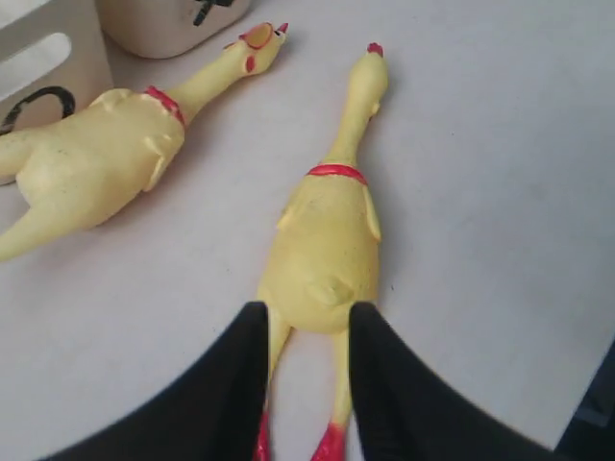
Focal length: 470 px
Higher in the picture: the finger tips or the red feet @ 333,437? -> The finger tips
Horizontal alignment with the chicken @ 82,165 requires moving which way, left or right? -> Left
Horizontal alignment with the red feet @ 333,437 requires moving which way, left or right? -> Right
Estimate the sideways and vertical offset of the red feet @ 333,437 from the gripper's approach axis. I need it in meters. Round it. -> Right by 0.02 m, then down by 0.19 m
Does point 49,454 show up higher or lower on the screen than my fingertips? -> Lower
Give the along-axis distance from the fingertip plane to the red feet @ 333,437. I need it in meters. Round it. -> Roughly 0.15 m
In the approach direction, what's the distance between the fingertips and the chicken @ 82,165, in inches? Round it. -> Roughly 8 in
